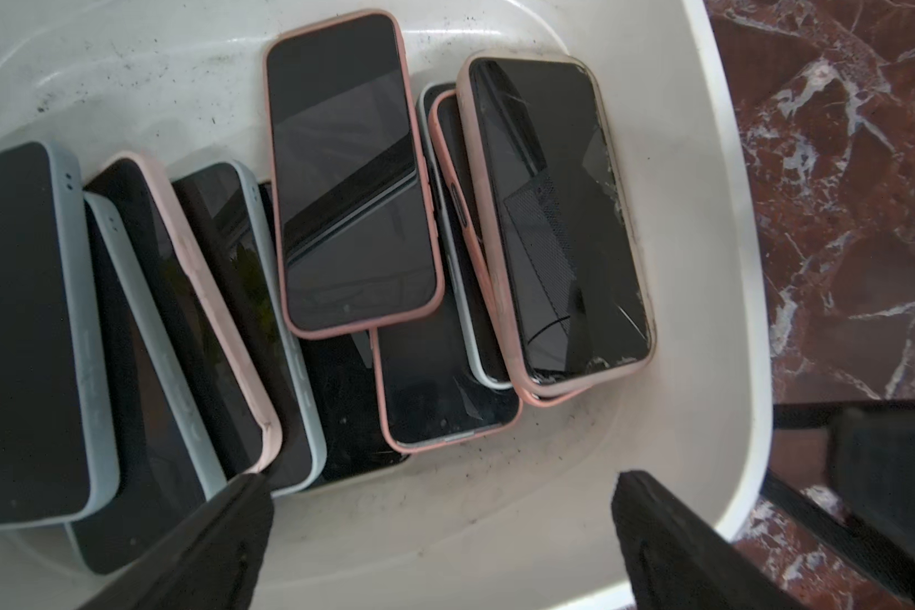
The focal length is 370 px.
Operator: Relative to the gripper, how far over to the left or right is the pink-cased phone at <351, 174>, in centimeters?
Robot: Should be 4.2 cm left.
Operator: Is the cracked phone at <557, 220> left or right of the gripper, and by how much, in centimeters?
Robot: Best guess: 5.6 cm right.
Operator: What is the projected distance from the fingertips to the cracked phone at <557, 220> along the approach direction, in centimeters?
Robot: 11.1 cm forward.
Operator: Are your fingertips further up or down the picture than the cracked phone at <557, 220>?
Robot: In the picture, the fingertips appear further down.
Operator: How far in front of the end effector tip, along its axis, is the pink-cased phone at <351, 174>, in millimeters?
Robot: 116 mm in the pointing direction.
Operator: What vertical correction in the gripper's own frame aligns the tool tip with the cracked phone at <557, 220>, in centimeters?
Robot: Shift 3.1 cm up.
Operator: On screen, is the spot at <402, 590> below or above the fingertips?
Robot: In the picture, the spot at <402, 590> is below the fingertips.
